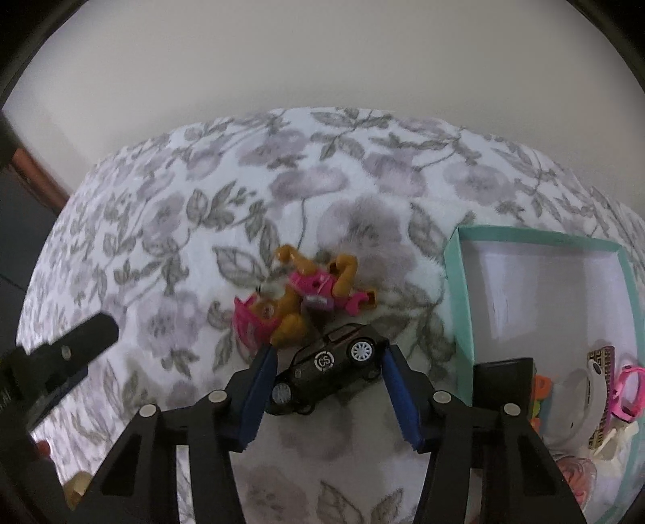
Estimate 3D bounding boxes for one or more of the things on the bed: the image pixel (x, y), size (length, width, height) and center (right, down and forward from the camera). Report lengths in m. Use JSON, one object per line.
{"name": "pink and orange toy figure", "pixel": [331, 290], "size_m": [0.058, 0.034, 0.026], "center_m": [0.002, 0.015, 0.145]}

